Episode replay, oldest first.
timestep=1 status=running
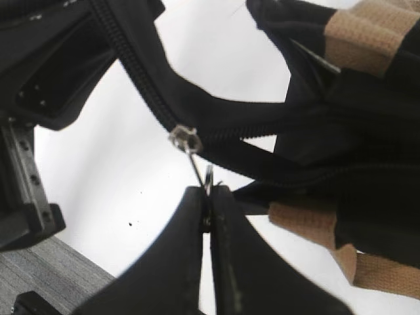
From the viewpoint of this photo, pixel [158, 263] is 2.8 in away.
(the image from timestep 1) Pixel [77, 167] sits 17.1 in from the camera.
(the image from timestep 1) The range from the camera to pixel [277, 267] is 2.8 in.
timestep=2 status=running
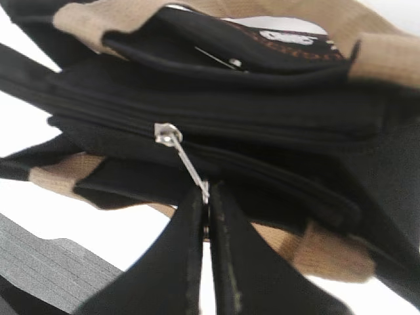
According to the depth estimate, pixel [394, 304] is 10.3 in from the camera.
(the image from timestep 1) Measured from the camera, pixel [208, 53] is 13.6 in away.
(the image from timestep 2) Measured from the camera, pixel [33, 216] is 16.6 in away.
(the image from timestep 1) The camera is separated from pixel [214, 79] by 13.4 in.
